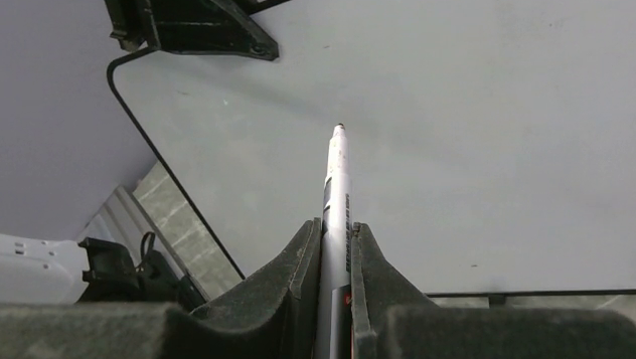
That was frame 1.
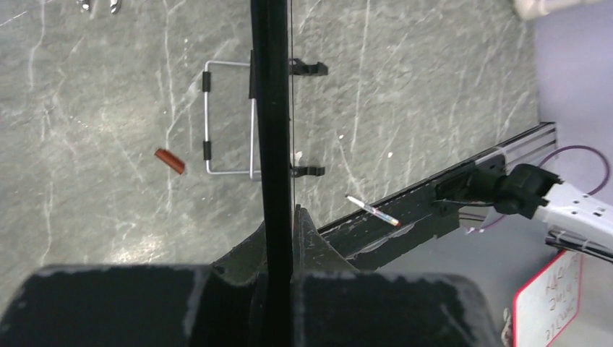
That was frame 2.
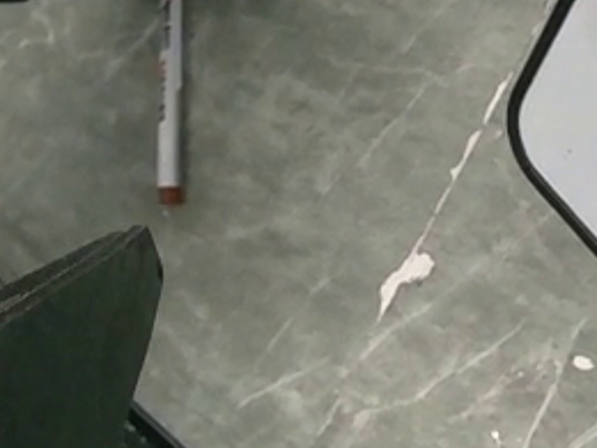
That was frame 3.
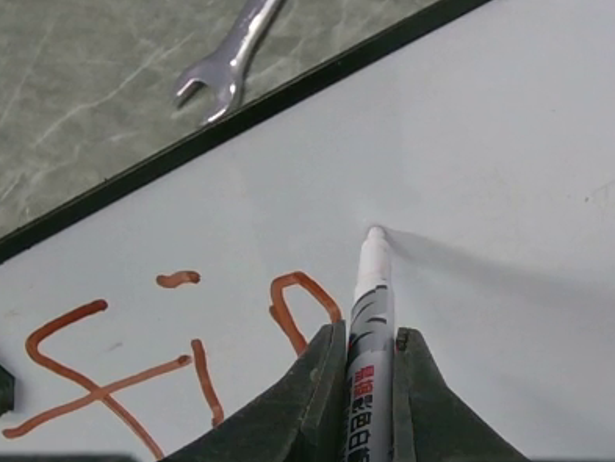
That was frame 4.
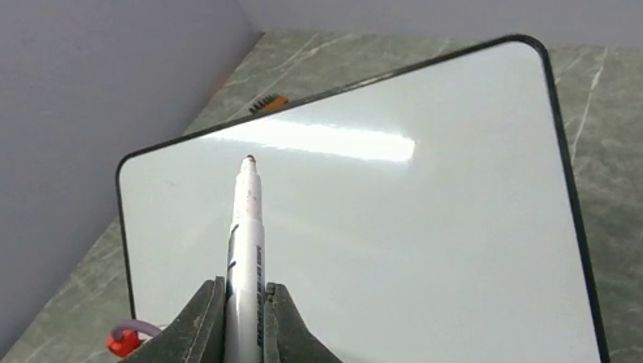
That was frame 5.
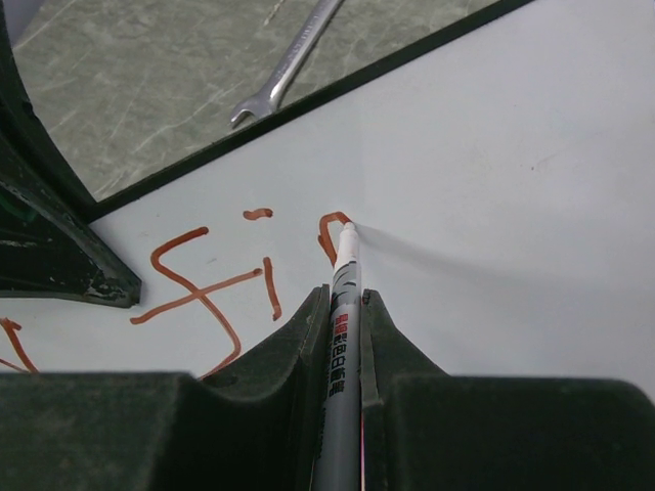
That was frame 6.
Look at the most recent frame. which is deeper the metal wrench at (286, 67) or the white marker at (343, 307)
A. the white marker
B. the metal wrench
B.
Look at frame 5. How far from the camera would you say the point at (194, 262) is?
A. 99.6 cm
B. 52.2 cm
B.
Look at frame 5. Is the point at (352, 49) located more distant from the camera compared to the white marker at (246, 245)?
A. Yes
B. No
A.
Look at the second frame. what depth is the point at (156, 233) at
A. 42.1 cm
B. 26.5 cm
A.
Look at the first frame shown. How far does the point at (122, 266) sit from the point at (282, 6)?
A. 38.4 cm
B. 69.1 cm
A.
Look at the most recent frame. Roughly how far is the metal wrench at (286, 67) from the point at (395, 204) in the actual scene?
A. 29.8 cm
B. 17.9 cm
A.
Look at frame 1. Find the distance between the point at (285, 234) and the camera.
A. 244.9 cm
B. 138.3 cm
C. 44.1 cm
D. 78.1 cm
C.
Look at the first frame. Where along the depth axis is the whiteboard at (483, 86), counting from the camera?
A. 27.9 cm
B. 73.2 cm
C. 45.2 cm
A.
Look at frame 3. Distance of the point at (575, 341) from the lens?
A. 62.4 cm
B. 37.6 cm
B.
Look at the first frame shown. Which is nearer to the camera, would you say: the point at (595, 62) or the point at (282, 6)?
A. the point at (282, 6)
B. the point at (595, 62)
B.
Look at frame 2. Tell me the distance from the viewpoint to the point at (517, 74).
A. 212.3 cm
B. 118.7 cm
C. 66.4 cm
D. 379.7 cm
C.
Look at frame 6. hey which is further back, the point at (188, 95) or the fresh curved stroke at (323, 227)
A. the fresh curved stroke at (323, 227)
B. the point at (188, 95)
B.
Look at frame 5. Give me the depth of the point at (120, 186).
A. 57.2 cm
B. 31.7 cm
A.
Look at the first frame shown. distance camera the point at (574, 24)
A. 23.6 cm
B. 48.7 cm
A.
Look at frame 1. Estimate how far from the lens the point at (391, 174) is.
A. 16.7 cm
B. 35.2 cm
B.
